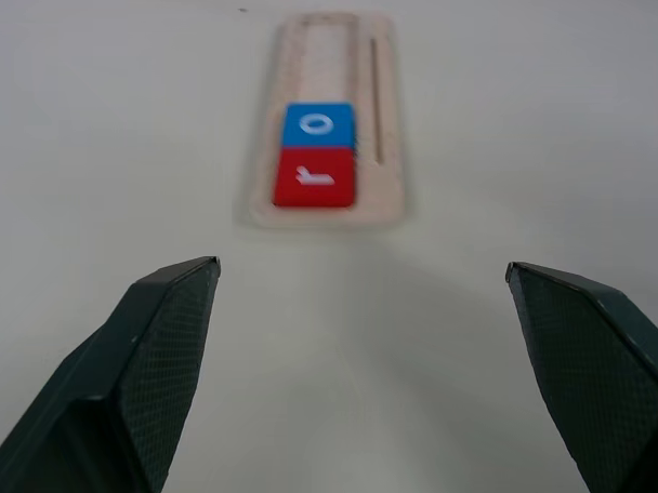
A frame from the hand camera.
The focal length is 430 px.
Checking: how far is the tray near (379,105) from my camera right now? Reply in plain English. I'd say 21.0 cm.
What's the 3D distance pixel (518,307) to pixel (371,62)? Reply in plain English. That's roughly 18.0 cm.
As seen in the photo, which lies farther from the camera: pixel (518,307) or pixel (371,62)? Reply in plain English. pixel (371,62)
